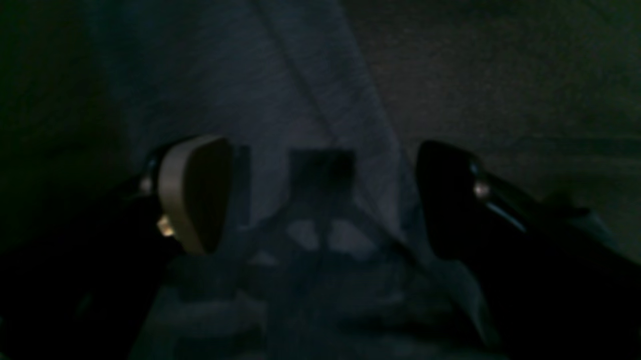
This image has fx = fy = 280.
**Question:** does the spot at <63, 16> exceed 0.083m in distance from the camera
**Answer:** Yes.

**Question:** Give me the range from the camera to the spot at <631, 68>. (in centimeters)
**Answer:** 15.5

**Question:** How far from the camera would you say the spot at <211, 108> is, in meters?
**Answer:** 0.145

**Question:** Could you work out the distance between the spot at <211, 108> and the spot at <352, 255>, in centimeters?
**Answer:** 11.5

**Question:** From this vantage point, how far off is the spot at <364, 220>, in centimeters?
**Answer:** 16.2

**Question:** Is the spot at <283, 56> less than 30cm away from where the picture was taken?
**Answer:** Yes.

